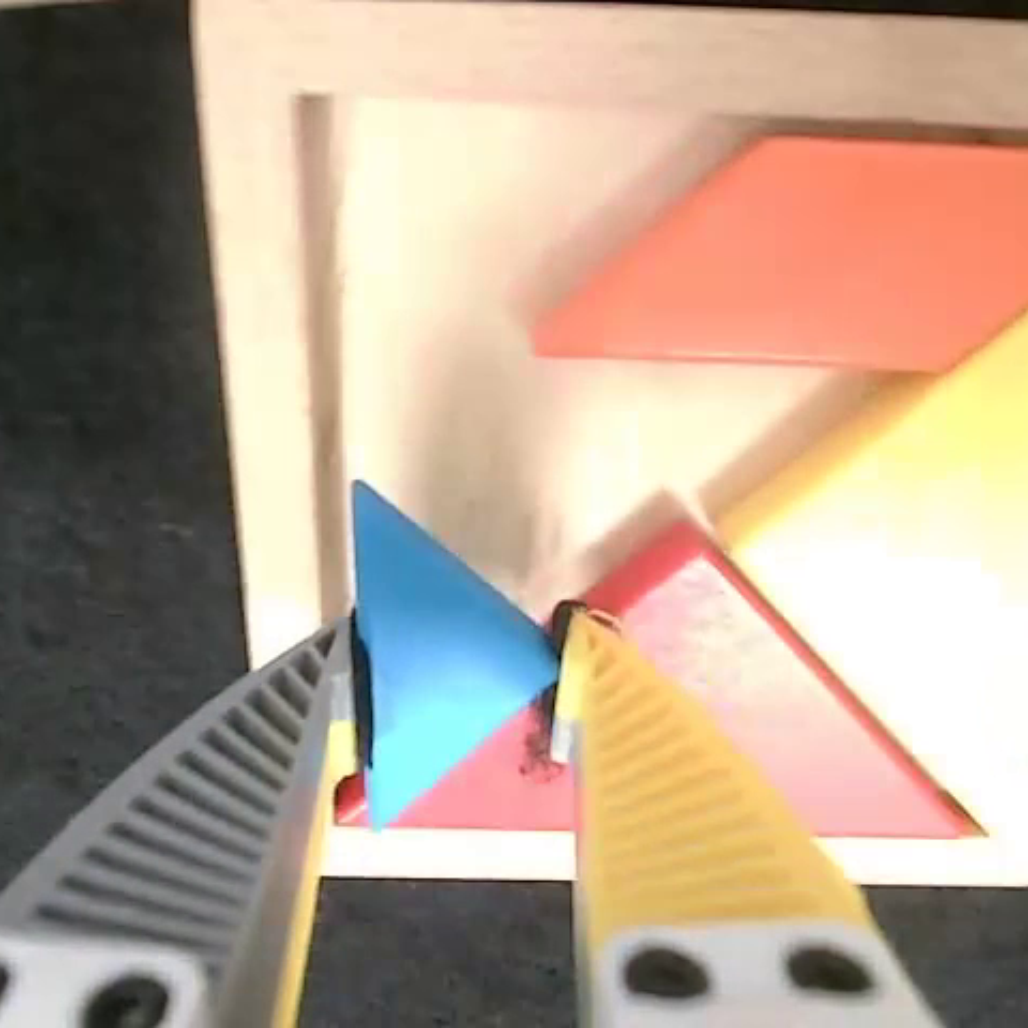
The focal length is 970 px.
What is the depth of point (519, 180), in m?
0.109
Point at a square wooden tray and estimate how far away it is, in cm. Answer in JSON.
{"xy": [245, 324], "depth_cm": 11.6}
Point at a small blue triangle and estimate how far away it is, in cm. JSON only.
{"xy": [425, 686], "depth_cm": 11.0}
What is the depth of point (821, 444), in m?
0.124
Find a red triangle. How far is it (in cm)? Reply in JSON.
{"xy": [769, 707], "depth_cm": 14.0}
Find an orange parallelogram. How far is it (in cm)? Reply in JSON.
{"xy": [851, 255], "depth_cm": 11.0}
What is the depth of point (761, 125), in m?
0.106
